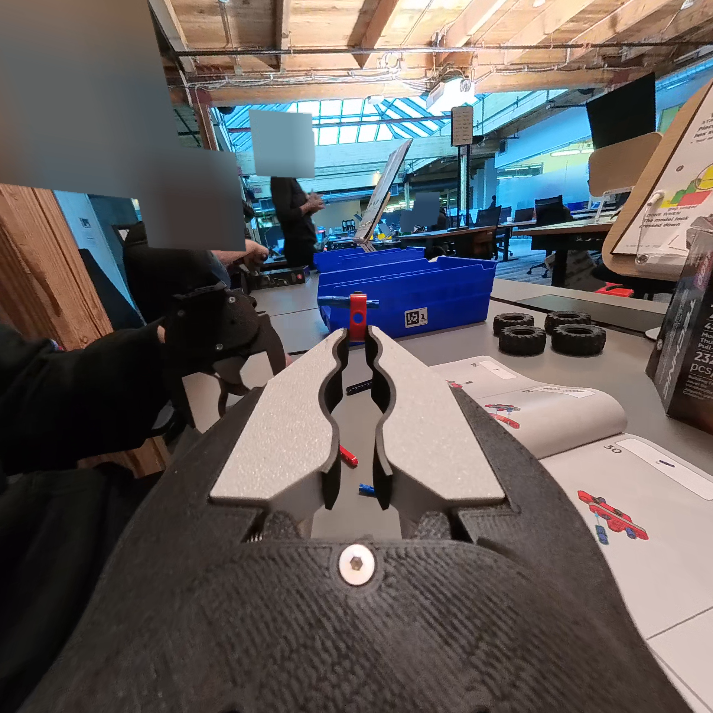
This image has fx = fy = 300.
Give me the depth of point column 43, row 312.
approximately 62.1 cm
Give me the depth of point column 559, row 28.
approximately 437.2 cm
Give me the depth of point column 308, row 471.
approximately 6.9 cm
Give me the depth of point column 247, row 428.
approximately 8.0 cm
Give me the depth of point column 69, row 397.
approximately 28.7 cm
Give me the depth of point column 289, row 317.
approximately 75.4 cm
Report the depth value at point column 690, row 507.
approximately 17.3 cm
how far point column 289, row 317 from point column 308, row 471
approximately 71.4 cm
